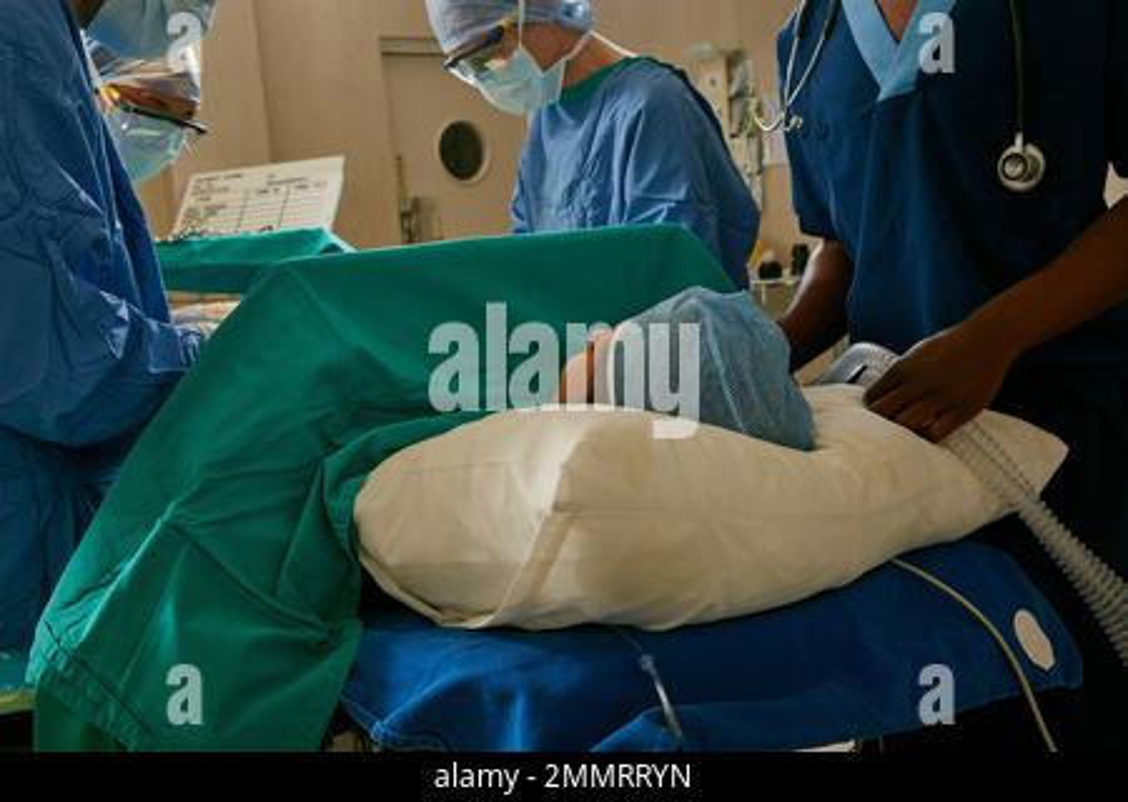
How far from the camera would you say the wrinkled green fabric at (297,479) is (centimetres)?
=> The wrinkled green fabric at (297,479) is at a depth of 165cm.
distance from the blue table padding at (710,670) to the white pillow at (663,517) (centimetres)?
=> As the crow flies, the blue table padding at (710,670) to the white pillow at (663,517) is 14cm.
Calculate the distance from the wrinkled green fabric at (297,479) to the blue patient cap at (728,367). (in centimetres)
=> In the real scene, the wrinkled green fabric at (297,479) and the blue patient cap at (728,367) are separated by 46cm, point to point.
